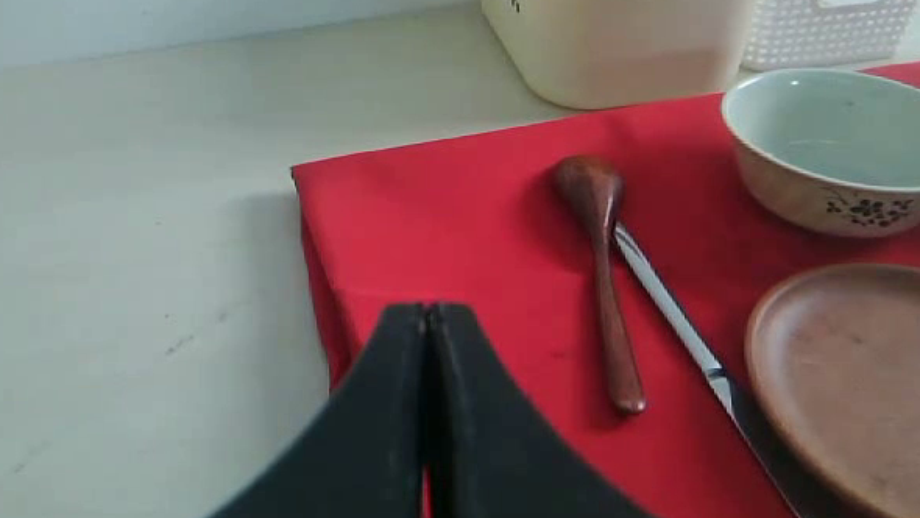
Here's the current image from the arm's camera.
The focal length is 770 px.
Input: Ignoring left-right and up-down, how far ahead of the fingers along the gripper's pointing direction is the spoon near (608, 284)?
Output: Around 225 millimetres to go.
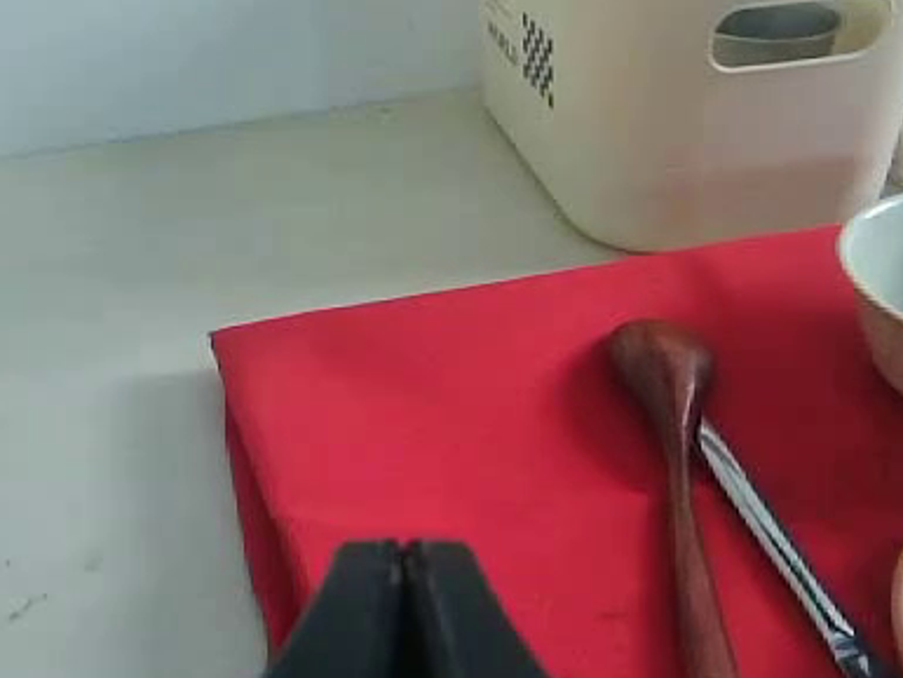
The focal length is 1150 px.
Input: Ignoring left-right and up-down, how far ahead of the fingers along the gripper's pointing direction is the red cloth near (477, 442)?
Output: Around 273 millimetres to go.
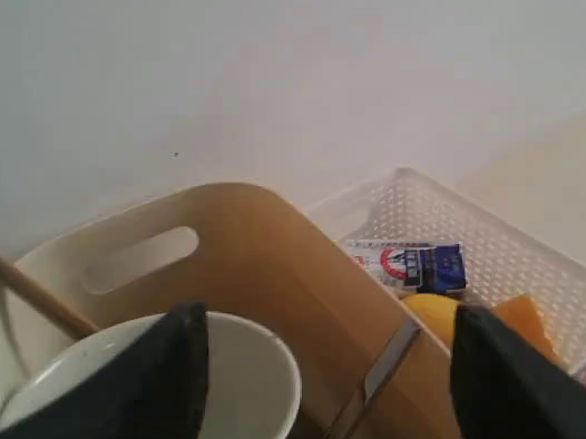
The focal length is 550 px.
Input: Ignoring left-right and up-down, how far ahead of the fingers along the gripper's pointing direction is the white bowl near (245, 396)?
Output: Around 108 millimetres to go.
